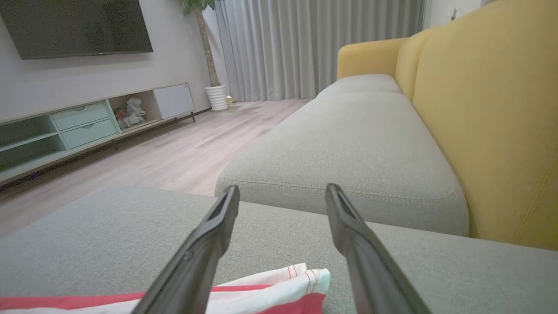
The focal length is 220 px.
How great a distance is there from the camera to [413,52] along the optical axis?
3.939 ft

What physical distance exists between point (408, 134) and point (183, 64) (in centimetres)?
321.1

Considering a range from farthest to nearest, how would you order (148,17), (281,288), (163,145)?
(148,17), (163,145), (281,288)

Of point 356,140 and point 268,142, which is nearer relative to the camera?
point 356,140

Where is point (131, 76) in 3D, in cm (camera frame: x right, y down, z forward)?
(-162.1, -108.0, 230.8)

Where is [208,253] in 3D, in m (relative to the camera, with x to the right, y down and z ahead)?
(-0.024, 0.026, 0.071)

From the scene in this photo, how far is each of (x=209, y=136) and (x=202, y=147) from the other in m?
0.321

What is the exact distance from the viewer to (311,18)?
10.052 feet

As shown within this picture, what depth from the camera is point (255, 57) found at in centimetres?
361.3

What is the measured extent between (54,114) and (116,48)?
3.166 feet

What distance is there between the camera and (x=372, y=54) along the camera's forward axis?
2238mm

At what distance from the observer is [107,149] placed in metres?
2.183

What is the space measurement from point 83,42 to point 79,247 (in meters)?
2.475

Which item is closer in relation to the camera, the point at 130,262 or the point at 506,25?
the point at 130,262

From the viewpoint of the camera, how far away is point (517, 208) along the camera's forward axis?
30.5 centimetres

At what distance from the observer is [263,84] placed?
3.774m

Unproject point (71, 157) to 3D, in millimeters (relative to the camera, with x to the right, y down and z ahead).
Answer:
(-2015, -164, 2010)

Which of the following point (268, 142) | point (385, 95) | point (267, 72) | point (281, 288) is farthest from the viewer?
point (267, 72)

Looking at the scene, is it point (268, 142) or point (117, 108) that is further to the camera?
point (117, 108)

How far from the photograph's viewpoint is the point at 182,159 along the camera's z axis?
165.0 centimetres

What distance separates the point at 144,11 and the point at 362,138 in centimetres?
308.1

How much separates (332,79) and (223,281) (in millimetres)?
3612

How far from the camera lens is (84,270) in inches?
9.82
